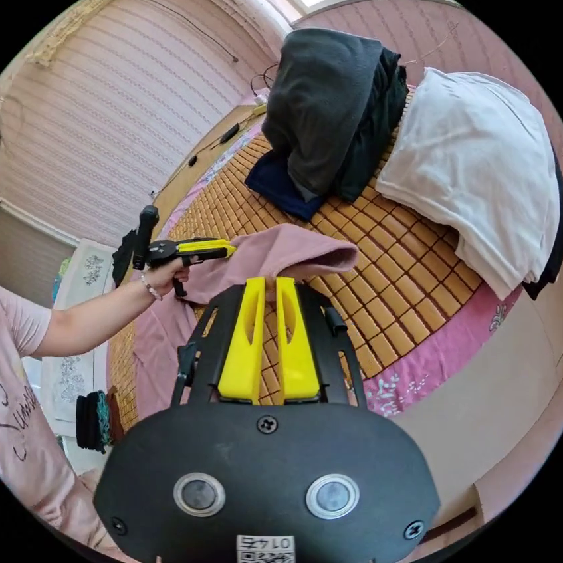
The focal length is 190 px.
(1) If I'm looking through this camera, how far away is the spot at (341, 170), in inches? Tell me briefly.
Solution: The spot at (341, 170) appears at a camera distance of 11.5 in.
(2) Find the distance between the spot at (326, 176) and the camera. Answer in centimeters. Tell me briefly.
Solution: From the viewpoint of this photo, the spot at (326, 176) is 30.3 cm away.
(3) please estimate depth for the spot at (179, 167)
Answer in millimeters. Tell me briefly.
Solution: The camera is separated from the spot at (179, 167) by 1342 mm.
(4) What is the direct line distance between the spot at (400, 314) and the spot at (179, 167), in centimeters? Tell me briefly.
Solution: The 3D distance between the spot at (400, 314) and the spot at (179, 167) comes to 187.7 cm.
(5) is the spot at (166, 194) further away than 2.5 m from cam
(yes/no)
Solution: No
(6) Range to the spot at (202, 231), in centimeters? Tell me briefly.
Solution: The estimated depth of the spot at (202, 231) from the camera is 60.1 cm.
